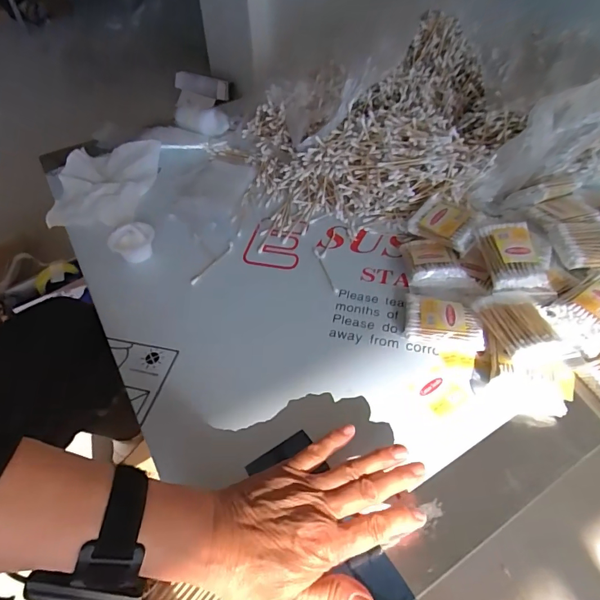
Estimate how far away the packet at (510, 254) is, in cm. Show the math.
Edges: (478, 230), (552, 292)
True span ≈ 10.2 cm
Span in the image = √((552 − 478)² + (292 − 230)²) = 97 px
Focal length ≈ 420 px
Distance = focal length × true span ÷ span in the image = 420 × 10.2 ÷ 97 = 44.2 cm
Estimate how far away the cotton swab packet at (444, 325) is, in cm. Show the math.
Edges: (404, 317), (483, 331)
True span ≈ 8.2 cm
Span in the image = √((483 − 404)² + (331 − 317)²) = 80 px
Distance = focal length × true span ÷ span in the image = 420 × 8.2 ÷ 80 = 43.0 cm
